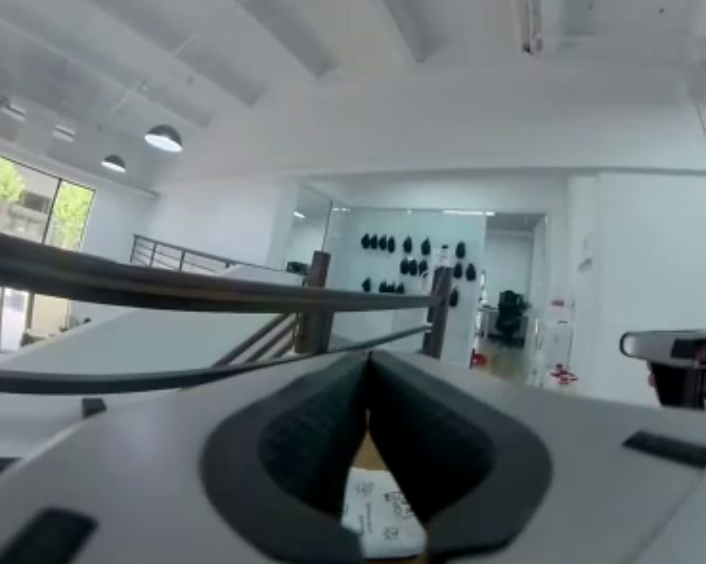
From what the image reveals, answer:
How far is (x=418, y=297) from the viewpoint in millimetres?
1845

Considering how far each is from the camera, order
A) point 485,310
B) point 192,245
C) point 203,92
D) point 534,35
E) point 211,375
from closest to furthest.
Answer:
1. point 211,375
2. point 534,35
3. point 203,92
4. point 192,245
5. point 485,310

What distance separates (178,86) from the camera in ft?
11.903

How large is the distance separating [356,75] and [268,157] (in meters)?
1.699

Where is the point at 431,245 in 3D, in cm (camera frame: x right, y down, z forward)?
(125.7, -55.7, 449.3)

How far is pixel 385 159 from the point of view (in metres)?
2.778

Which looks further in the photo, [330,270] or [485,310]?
[485,310]

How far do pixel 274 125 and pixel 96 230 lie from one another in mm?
5110

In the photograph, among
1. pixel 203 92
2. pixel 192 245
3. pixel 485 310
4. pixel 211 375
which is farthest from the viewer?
pixel 485 310

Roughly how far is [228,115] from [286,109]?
5.520 feet

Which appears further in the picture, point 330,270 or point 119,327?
point 330,270

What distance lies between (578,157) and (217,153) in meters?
5.265

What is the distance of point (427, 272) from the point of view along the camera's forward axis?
177.17 inches

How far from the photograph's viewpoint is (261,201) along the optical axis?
3.928 meters

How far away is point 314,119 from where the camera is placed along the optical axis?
132.41 inches

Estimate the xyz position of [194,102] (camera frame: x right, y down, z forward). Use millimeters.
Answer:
(-2930, -3075, 4116)

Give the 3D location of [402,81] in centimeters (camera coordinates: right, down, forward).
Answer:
(57.2, -227.3, 272.4)

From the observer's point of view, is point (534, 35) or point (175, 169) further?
point (175, 169)

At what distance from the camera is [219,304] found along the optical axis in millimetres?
646

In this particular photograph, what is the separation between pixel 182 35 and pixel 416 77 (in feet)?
10.503

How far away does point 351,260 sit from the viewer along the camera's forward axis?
523.1 cm

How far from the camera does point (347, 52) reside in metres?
2.838

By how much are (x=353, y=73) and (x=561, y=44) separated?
2.521 meters
